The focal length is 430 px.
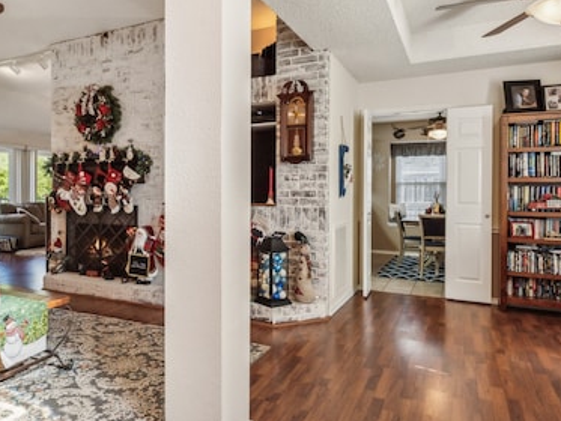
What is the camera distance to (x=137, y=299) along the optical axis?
4.33 meters

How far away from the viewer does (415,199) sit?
8.64 metres

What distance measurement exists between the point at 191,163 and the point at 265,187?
9.02 feet

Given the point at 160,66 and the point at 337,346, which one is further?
the point at 160,66

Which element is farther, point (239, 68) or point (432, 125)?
point (432, 125)

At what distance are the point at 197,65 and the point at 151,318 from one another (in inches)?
109

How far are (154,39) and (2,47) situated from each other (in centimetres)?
215

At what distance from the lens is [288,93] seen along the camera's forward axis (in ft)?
13.8

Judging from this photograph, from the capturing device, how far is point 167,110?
75.4 inches

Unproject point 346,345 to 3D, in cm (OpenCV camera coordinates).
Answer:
(48, 104, 352)

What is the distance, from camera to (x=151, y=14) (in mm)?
4174

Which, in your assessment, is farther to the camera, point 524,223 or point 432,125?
point 432,125

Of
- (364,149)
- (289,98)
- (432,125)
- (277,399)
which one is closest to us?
(277,399)

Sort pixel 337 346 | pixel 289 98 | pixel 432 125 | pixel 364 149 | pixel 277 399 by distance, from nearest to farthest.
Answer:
1. pixel 277 399
2. pixel 337 346
3. pixel 289 98
4. pixel 364 149
5. pixel 432 125

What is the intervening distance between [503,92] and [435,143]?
343 cm

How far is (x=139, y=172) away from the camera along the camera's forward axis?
4.38 metres

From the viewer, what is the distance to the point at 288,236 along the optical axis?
4.29m

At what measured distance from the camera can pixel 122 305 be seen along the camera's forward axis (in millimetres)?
4269

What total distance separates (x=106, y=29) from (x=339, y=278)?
3.71 meters

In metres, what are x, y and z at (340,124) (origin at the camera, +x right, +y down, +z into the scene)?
(0.59, -0.91, 4.62)

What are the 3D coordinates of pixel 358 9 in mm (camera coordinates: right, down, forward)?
(551, -1480, 3256)

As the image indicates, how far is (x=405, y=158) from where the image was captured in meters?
8.61

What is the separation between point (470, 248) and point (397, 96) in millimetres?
1885
